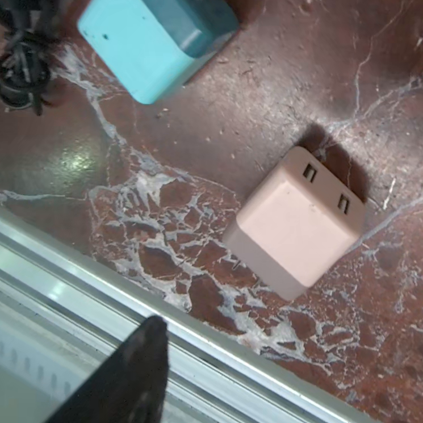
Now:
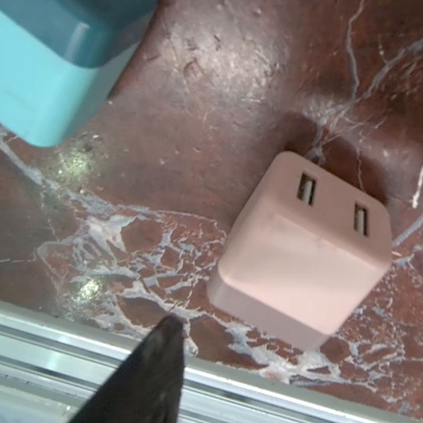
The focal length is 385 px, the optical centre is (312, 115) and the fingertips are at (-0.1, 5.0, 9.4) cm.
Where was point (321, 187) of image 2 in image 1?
[319, 176]
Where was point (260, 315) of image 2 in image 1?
[258, 261]
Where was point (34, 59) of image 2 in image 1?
[160, 44]
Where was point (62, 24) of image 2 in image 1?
[186, 27]
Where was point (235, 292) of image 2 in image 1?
[244, 237]
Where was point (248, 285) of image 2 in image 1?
[255, 232]
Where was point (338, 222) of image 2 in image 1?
[327, 199]
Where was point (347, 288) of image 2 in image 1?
[327, 248]
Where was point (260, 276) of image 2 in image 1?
[265, 226]
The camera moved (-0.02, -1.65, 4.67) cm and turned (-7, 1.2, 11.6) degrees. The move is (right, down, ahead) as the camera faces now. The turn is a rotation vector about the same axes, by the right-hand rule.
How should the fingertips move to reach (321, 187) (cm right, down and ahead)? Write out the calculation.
Same point in image 1: (319, 176)
Lens distortion: small
Without the rotation = (319, 176) rotated by (7, -1.2, -11.6) degrees = (318, 127)
Shift in y = 127 - 187 = -60 px
Pixels from centre = 127 - 115 = 12 px
Depth = (focal length · move down - pixels from centre · move ahead) / shift = (385 · (-1.65) - 12 · 4.67) / (-60) = (-635.25 - 56.04) / (-60) = -691.29 / (-60) = 11.5 cm
Right of the camera ≈ 0.3 cm
Down from the camera ≈ 2.0 cm
Offset = (right, down, depth) - fingertips = (0.3, 2.0, 11.5) - (-0.1, 5.0, 9.4) = (0.4, -3.0, 2.1) cm
If I closed now, would that point be between the fingertips? no
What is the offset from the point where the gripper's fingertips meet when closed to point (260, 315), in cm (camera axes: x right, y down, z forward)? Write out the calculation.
Same point in image 1: (258, 261)
Lens distortion: small
Without the rotation = (258, 261) rotated by (7, -1.2, -11.6) degrees = (277, 218)
Shift in y = 218 - 315 = -97 px
Pixels from centre = 218 - 115 = 103 px
Depth = (focal length · move down - pixels from centre · move ahead) / shift = (385 · (-1.65) - 103 · 4.67) / (-97) = (-635.25 - 481.01) / (-97) = -1116.26 / (-97) = 11.5 cm
Right of the camera ≈ -1.6 cm
Down from the camera ≈ 5.6 cm
Offset = (right, down, depth) - fingertips = (-1.6, 5.6, 11.5) - (-0.1, 5.0, 9.4) = (-1.5, 0.6, 2.1) cm
If I closed now, would that point be between the fingertips? no
